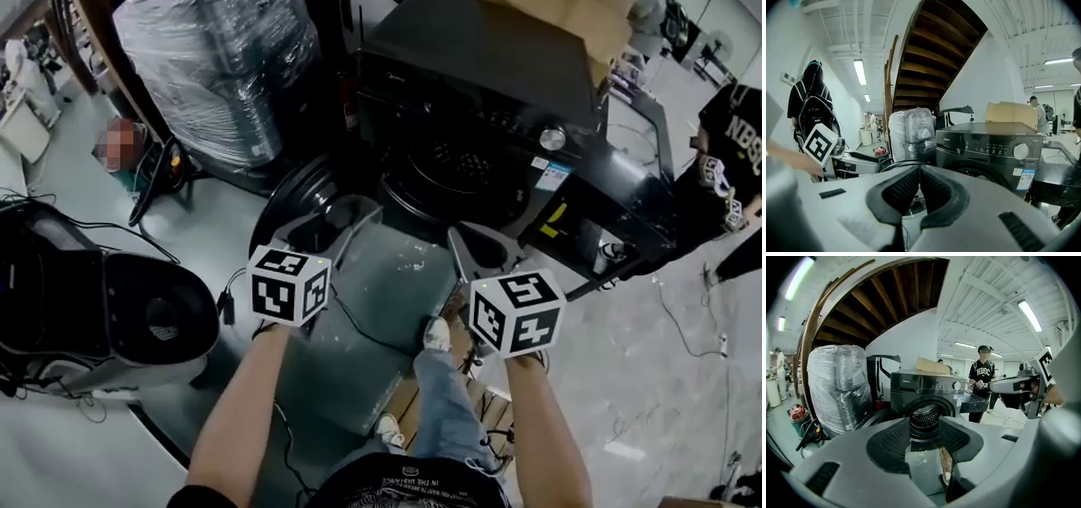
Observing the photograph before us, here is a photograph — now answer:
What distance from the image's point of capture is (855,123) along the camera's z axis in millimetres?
2726

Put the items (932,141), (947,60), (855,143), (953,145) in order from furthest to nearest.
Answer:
(855,143) > (947,60) > (932,141) > (953,145)

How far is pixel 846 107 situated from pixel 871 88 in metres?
1.266

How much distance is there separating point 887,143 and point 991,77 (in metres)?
2.513

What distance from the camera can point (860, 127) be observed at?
3.240m

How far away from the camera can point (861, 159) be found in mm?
169

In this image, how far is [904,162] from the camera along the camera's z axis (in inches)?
17.32

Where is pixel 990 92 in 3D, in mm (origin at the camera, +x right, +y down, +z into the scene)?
(1122, -556, 1113)

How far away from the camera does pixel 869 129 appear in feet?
10.926

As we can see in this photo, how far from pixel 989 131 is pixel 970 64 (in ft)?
5.379

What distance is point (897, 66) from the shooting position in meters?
1.076

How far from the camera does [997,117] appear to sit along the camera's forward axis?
0.684 m

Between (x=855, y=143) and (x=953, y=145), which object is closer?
(x=953, y=145)

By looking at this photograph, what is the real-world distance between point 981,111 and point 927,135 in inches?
41.61

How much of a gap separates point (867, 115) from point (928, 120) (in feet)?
11.978

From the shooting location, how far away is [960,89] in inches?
61.93

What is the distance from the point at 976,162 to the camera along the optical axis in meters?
0.359

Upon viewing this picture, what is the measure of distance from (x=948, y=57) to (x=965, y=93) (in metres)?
0.777

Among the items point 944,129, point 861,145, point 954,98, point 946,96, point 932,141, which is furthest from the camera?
point 861,145

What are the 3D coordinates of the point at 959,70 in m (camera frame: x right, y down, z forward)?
(0.756, -1.154, 1.473)

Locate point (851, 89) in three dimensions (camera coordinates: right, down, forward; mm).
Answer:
(-2604, -1343, 2301)

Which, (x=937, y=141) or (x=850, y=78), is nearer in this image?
(x=937, y=141)
